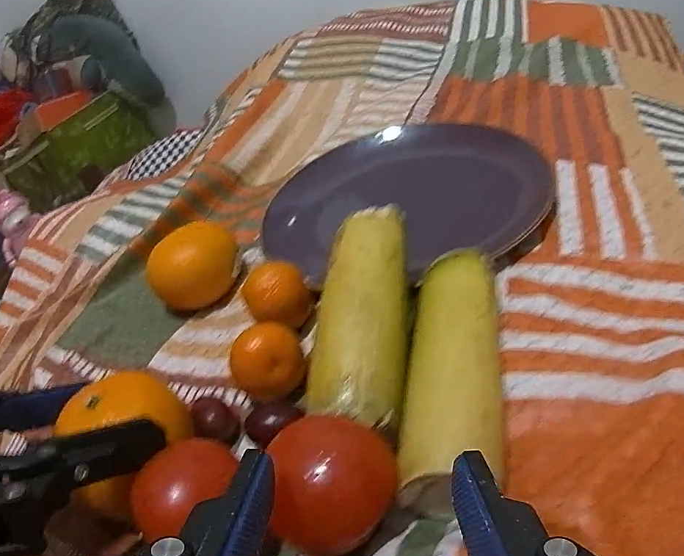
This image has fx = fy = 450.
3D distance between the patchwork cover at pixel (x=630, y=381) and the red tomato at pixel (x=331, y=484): 4.8 inches
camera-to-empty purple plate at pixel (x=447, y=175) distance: 11.9 inches
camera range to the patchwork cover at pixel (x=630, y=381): 5.8 inches
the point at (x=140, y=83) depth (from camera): 55.7 inches
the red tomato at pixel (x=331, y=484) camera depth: 4.6 inches
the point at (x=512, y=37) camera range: 19.4 inches
